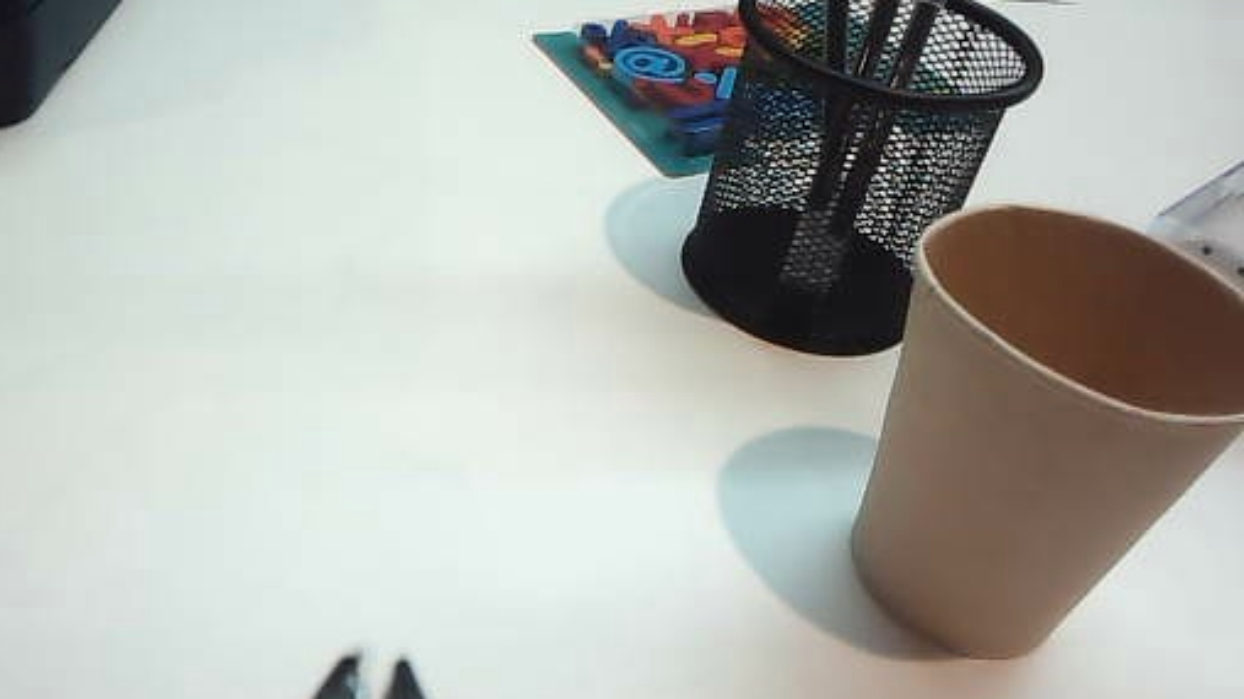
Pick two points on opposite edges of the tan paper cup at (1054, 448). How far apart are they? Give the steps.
Real span: about 10.9 cm
Opposite edges: (1006, 658), (1108, 221)
Span in the image = sqrt((1108 - 1006)^2 + (658 - 221)^2) = 449 px
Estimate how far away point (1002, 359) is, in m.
0.226
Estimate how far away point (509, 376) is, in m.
0.342
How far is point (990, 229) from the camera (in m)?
0.271
